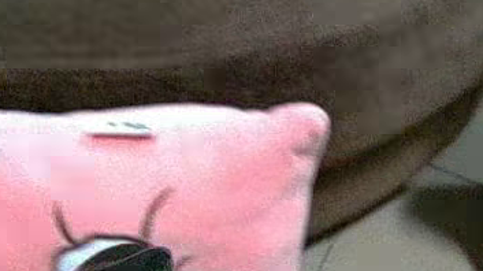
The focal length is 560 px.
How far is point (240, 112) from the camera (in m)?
0.250
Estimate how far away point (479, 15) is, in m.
0.342
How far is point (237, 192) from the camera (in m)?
0.248
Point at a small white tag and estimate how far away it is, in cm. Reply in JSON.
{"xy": [111, 126], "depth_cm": 24.8}
